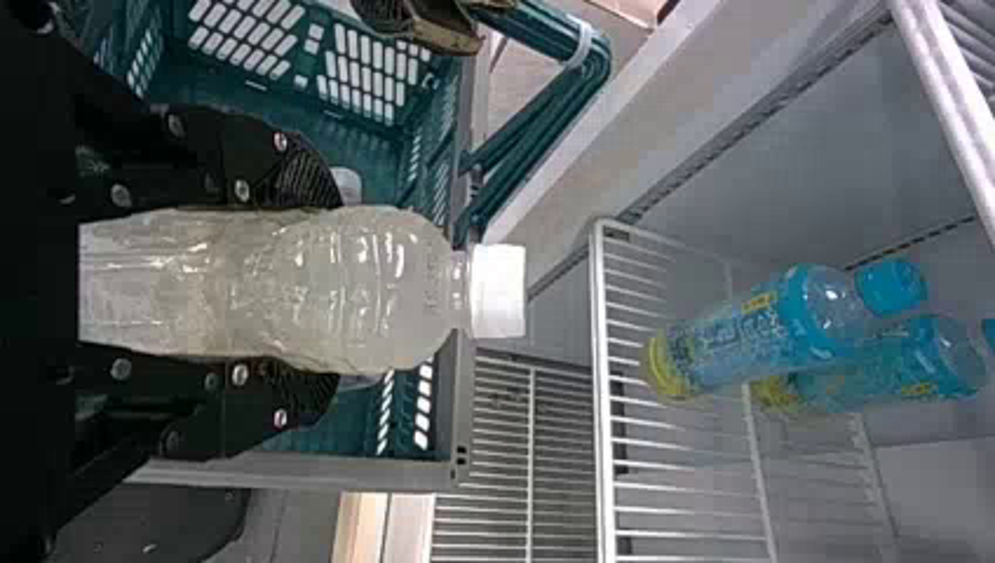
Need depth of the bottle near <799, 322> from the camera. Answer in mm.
318
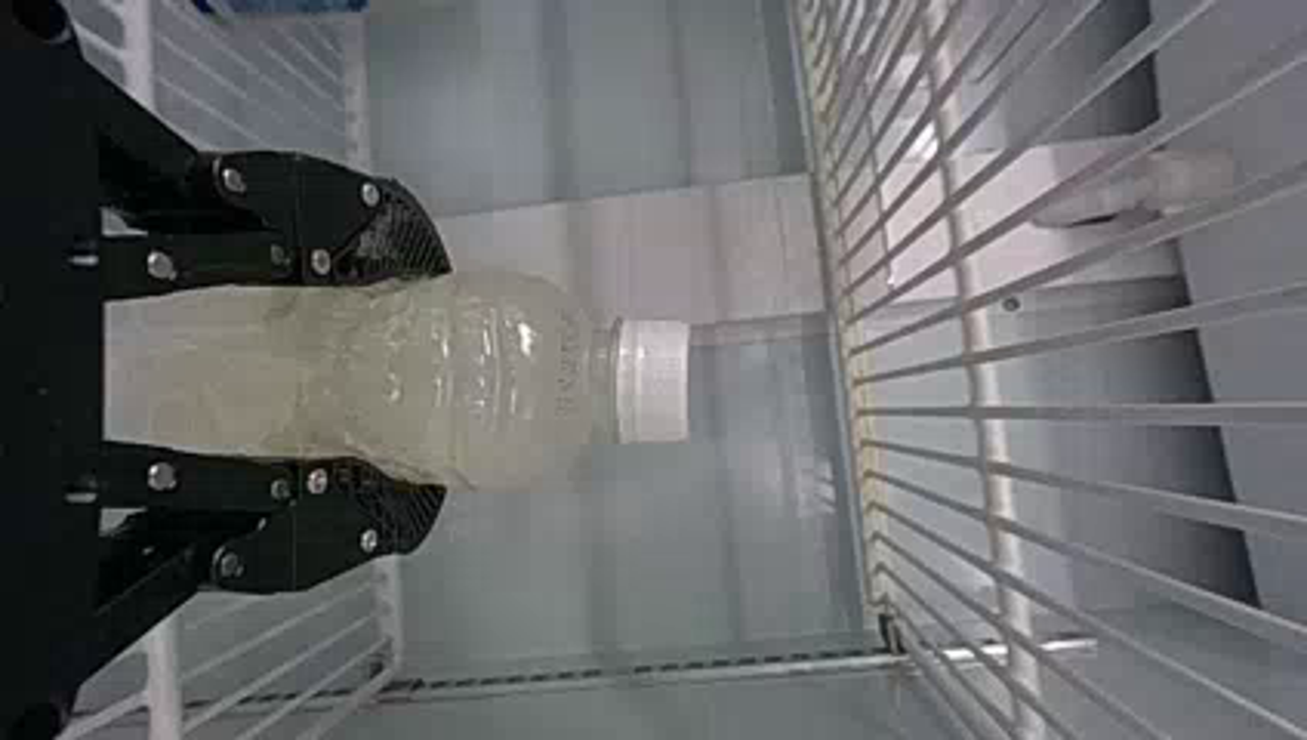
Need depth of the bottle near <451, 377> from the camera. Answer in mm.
141
